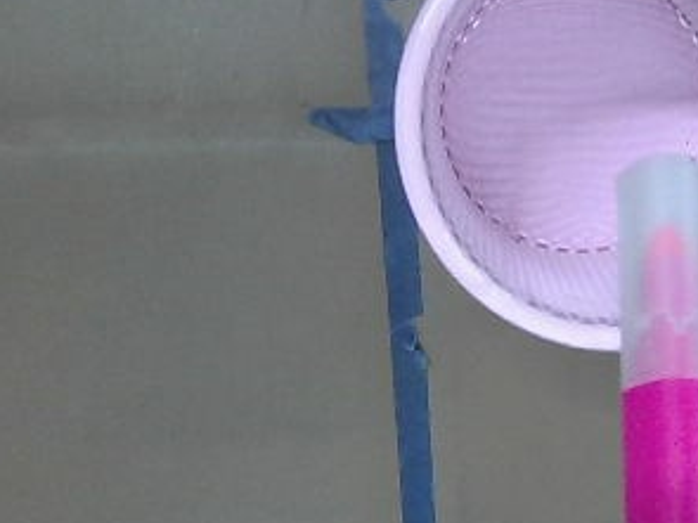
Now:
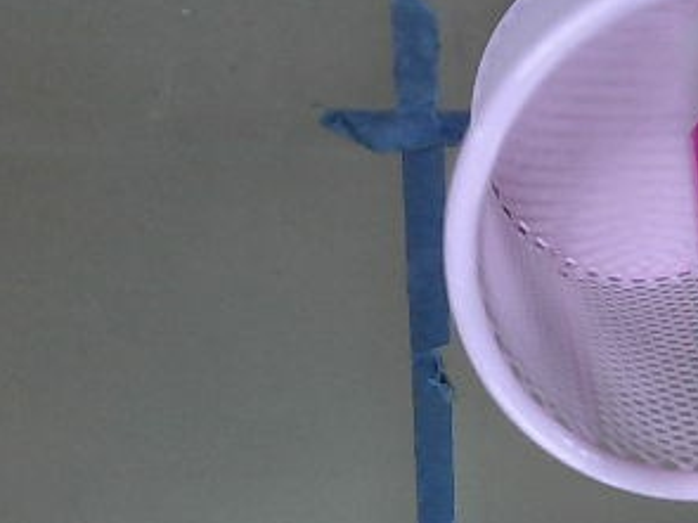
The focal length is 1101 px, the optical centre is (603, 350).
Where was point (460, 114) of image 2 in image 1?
hidden
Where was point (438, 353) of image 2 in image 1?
[414, 323]
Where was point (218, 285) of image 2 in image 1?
[222, 266]
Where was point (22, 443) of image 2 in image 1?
[49, 418]
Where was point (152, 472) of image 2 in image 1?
[163, 442]
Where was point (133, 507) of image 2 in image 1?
[145, 477]
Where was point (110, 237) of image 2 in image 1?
[130, 226]
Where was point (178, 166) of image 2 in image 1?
[189, 162]
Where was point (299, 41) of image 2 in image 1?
[289, 53]
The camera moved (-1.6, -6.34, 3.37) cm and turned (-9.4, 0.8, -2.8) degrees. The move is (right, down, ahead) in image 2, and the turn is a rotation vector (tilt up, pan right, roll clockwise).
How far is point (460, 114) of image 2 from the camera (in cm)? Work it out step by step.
In image 1: hidden, so can't triangulate
Estimated depth ≈ 25.7 cm
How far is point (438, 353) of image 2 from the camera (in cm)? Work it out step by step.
In image 1: (414, 323)
Lens distortion: small
Corrected for the turn = (414, 323) rotated by (9.4, -0.8, 2.8) degrees = (401, 130)
Disparity in y = 130 - 353 = -223 px
Pixels from centre = 130 - 350 = -220 px
Depth = (focal length * move down - pixels from centre * move ahead) / disparity = (1101 * (-6.34) - (-220) * 3.37) / (-223) = (-6980.34 - (-741.4)) / (-223) = -6238.94 / (-223) = 28.0 cm
